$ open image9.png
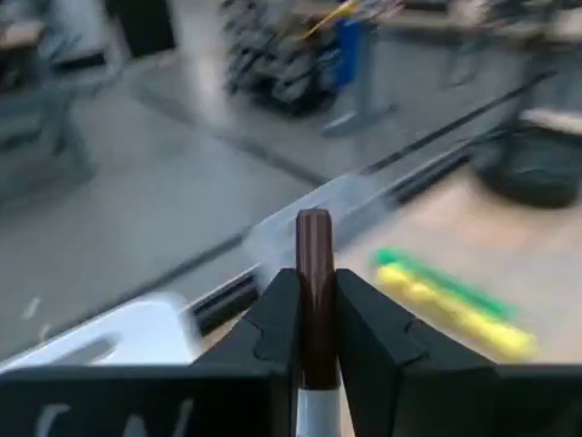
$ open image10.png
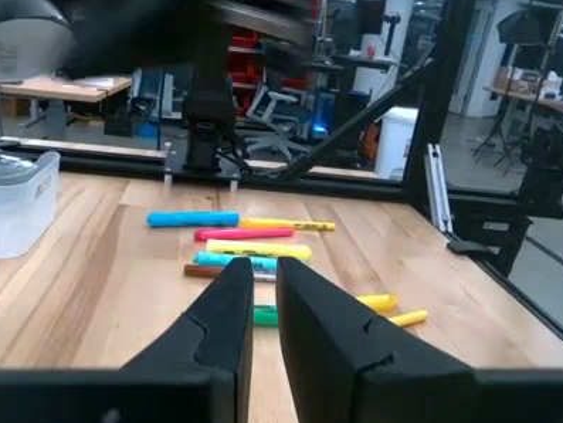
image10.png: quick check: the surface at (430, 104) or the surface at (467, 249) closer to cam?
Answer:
The surface at (467, 249) is closer.
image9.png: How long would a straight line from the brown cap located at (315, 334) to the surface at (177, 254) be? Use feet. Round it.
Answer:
They're about 6 ft apart.
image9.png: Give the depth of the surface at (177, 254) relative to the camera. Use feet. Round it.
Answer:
6 ft from the camera.
